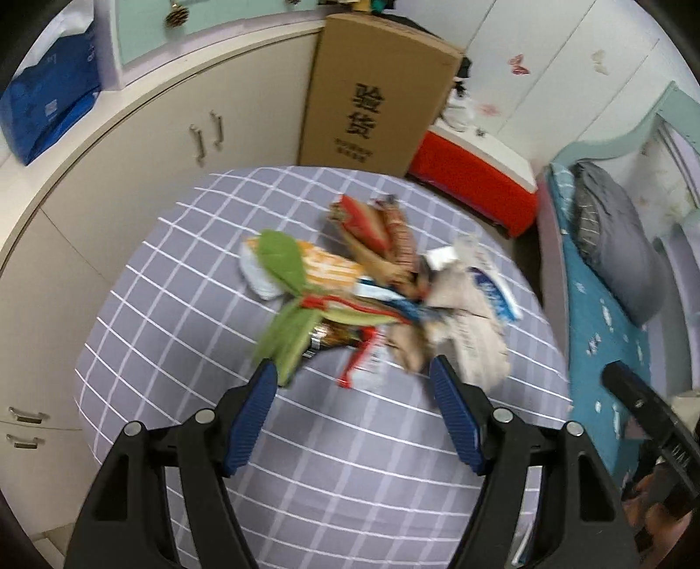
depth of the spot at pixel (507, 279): 327 mm.
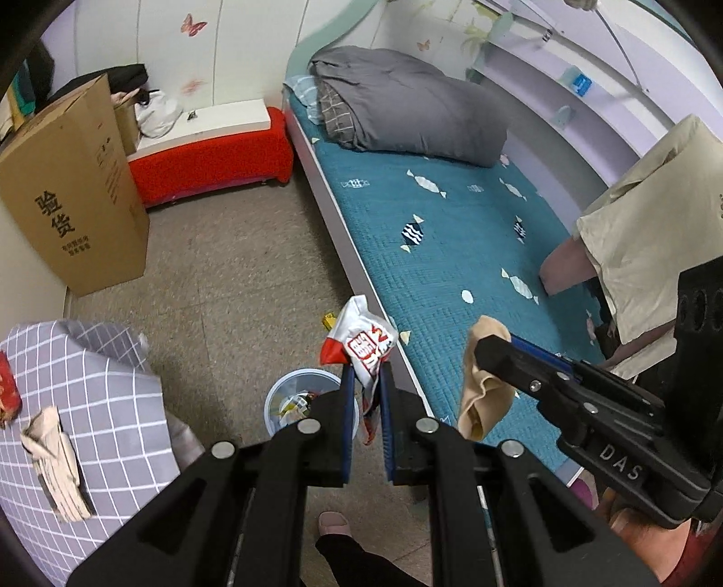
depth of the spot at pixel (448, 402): 587 mm.
